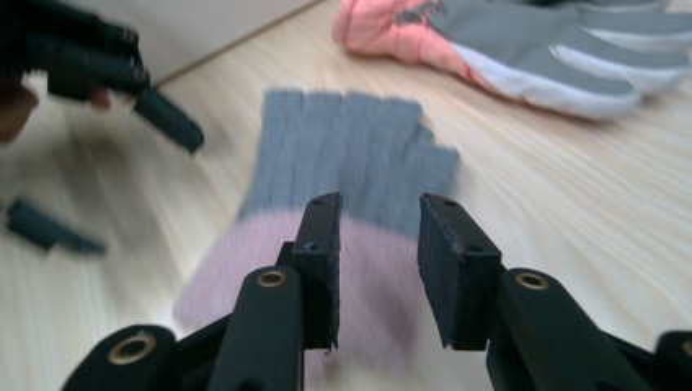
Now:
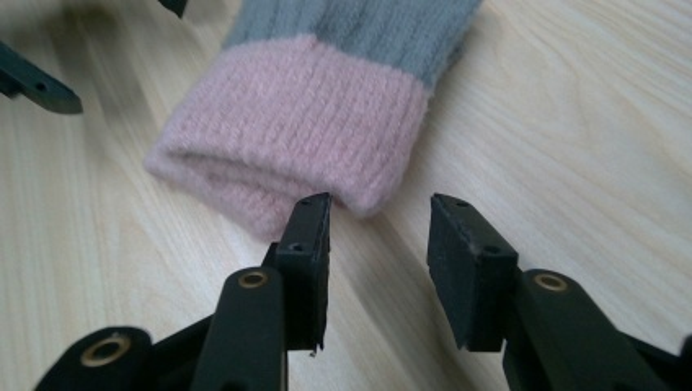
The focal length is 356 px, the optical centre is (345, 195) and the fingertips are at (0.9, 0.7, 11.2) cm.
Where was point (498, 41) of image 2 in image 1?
[473, 193]
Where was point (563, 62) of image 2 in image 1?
[524, 211]
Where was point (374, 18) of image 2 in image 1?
[377, 185]
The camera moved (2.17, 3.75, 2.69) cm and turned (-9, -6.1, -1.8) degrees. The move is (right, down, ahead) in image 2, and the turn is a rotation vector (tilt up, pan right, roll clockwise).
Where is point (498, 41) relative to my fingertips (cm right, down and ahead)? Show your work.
In image 1: (473, 193)
Lens distortion: small
Without the rotation = (473, 193) rotated by (9, 6.1, 1.8) degrees = (521, 140)
Disparity in y = 140 - 41 = 99 px
Pixels from centre = 140 - 195 = -55 px
Depth = (focal length * move down - pixels from centre * move ahead) / disparity = (356 * 3.75 - (-55) * 2.69) / 99 = (1335 - (-147.95)) / 99 = 1482.95 / 99 = 15.0 cm
Right of the camera = (x - centre x) * depth / focal length = (498 - 345) * 15.0 / 356 = 6.4 cm
Down from the camera = (y - centre y) * depth / focal length = (41 - 195) * 15.0 / 356 = -6.5 cm
Offset = (right, down, depth) - fingertips = (6.4, -6.5, 15.0) - (0.9, 0.7, 11.2) = (5.5, -7.2, 3.8) cm
Between the fingers? no
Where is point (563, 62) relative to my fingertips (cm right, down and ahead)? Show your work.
In image 1: (524, 211)
Lens distortion: small
Without the rotation = (524, 211) rotated by (9, 6.1, 1.8) degrees = (576, 161)
Disparity in y = 161 - 62 = 99 px
Pixels from centre = 161 - 195 = -34 px
Depth = (focal length * move down - pixels from centre * move ahead) / disparity = (356 * 3.75 - (-34) * 2.69) / 99 = (1335 - (-91.46)) / 99 = 1426.46 / 99 = 14.4 cm
Right of the camera = (x - centre x) * depth / focal length = (563 - 345) * 14.4 / 356 = 8.8 cm
Down from the camera = (y - centre y) * depth / focal length = (62 - 195) * 14.4 / 356 = -5.4 cm
Offset = (right, down, depth) - fingertips = (8.8, -5.4, 14.4) - (0.9, 0.7, 11.2) = (7.9, -6.1, 3.2) cm
Between the fingers? no
